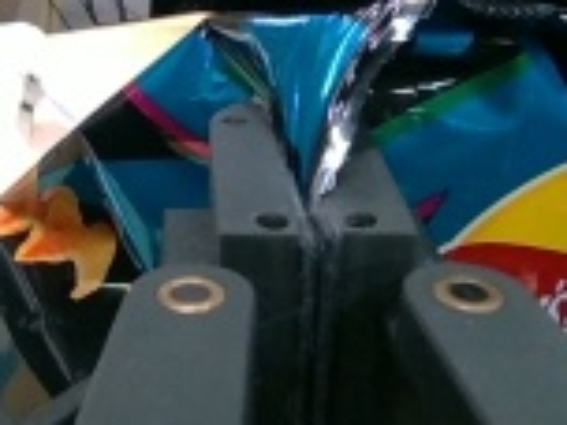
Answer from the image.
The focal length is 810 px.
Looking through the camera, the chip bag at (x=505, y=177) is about 132 mm away.
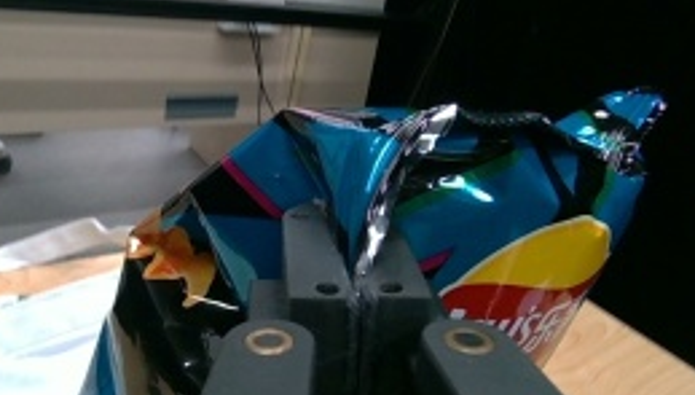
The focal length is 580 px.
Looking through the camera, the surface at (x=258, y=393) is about 61 mm away.
